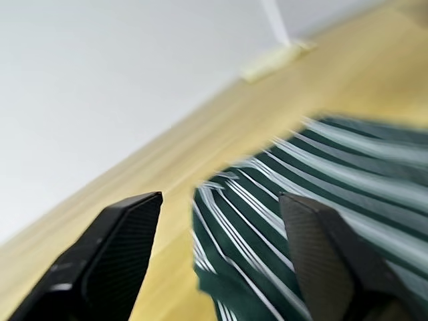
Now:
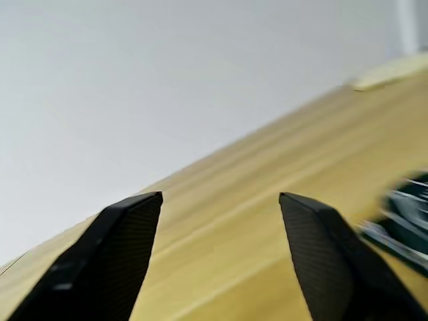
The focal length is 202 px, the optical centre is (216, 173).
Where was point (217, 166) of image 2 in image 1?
[129, 166]
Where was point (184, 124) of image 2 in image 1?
[86, 128]
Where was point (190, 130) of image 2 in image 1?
[94, 133]
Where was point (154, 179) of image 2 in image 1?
[63, 192]
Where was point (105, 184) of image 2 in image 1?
[1, 209]
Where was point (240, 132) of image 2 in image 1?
[150, 129]
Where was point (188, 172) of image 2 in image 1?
[102, 177]
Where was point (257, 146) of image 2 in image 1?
[166, 140]
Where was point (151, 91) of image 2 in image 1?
[36, 98]
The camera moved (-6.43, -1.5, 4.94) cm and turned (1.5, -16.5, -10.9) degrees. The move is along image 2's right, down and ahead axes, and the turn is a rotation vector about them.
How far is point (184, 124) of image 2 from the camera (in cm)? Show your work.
Match in image 1: (86, 128)
Lens distortion: small
Without the rotation = (86, 128) rotated by (-1.5, 16.5, 10.9) degrees = (166, 123)
Disparity in x = 166 - 184 = -18 px
Pixels from centre = 166 - 216 = -50 px
Depth = (focal length * move right - pixels from centre * move ahead) / disparity = (202 * (-6.43) - (-50) * 4.94) / (-18) = (-1298.86 - (-247)) / (-18) = -1051.86 / (-18) = 58.4 cm
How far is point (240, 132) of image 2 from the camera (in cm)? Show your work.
Match in image 1: (150, 129)
Lens distortion: small
Without the rotation = (150, 129) rotated by (-1.5, 16.5, 10.9) degrees = (219, 131)
Disparity in x = 219 - 240 = -21 px
Pixels from centre = 219 - 216 = 3 px
Depth = (focal length * move right - pixels from centre * move ahead) / disparity = (202 * (-6.43) - 3 * 4.94) / (-21) = (-1298.86 - 14.82) / (-21) = -1313.68 / (-21) = 62.6 cm
